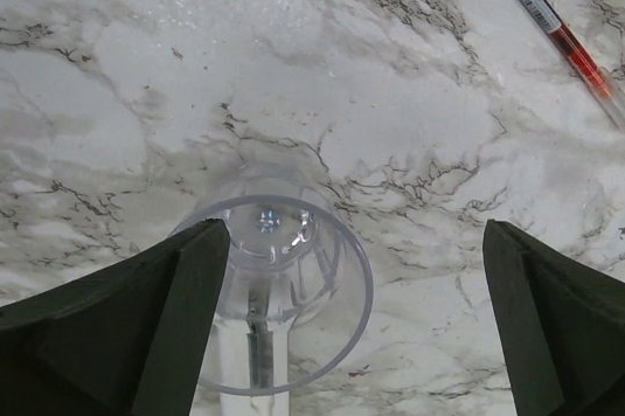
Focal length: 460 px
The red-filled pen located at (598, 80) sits 19 centimeters from the gripper's fingertips.
